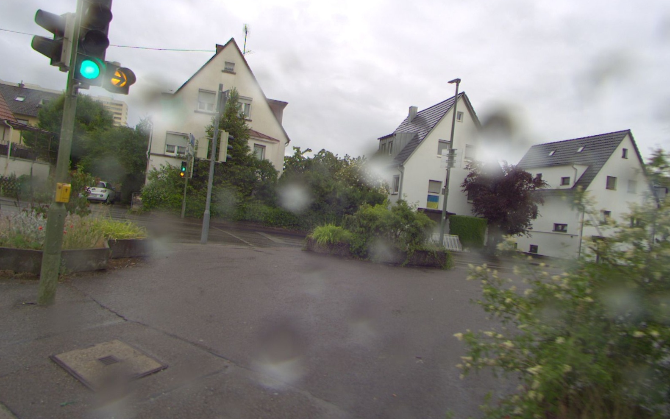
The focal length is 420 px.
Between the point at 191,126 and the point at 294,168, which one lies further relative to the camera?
the point at 294,168

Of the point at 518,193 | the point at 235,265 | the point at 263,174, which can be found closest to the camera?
the point at 235,265

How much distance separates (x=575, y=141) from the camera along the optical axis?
4027 centimetres

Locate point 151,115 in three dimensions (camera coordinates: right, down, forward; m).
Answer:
(-11.01, -5.37, 24.94)

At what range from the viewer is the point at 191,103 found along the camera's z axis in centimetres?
2575

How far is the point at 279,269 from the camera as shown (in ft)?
26.8

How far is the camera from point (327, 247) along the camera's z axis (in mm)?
12195

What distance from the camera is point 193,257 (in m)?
8.57

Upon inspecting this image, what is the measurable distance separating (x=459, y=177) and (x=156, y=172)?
818 inches

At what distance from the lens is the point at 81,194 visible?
707 cm

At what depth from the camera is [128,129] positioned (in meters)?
30.0

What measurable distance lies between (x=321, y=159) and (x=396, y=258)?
2776 cm

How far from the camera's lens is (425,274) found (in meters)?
9.97

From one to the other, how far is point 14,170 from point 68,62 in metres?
27.8

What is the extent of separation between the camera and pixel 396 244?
11868mm

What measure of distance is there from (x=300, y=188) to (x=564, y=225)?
24.7 metres

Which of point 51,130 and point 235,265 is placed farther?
point 51,130

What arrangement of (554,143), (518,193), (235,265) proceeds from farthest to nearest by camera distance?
(554,143) → (518,193) → (235,265)

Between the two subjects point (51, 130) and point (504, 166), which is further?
point (51, 130)

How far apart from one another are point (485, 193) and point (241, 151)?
16.4 metres

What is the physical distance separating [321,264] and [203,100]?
19.8 meters

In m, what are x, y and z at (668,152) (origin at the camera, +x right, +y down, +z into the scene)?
(1.34, -0.22, 1.69)

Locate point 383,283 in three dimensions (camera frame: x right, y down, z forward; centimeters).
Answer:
(89, 131, 772)
